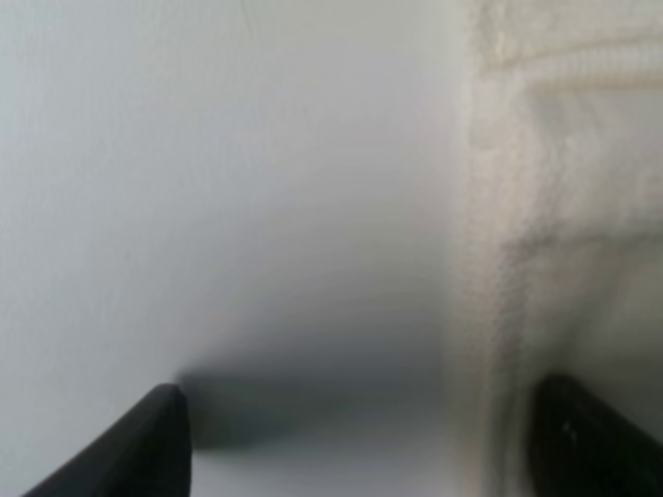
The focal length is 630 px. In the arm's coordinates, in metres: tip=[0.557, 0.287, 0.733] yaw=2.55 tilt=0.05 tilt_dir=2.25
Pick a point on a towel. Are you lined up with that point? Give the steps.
Towel: at (559, 207)
Where the gripper would land: (353, 395)
Offset right in the picture ≈ 0.033 m
Offset up in the picture ≈ 0.042 m
Picture right, in the arm's axes = (cos(yaw), sin(yaw)) = (cos(2.55), sin(2.55)) = (-0.830, 0.558)
Picture up, in the arm's axes = (-sin(yaw), cos(yaw)) = (-0.558, -0.830)
Move = offset right × picture right + offset up × picture up = 0.033 × (-0.830, 0.558) + 0.042 × (-0.558, -0.830) = (-0.051, -0.016) m
New position = tip + move = (0.557, 0.287) + (-0.051, -0.016) = (0.506, 0.271) m
Length of the move = √((-0.051)² + (-0.016)²) = 0.053 m
Lined up (within 0.02 m)? 0.053 ≥ 0.02, so no
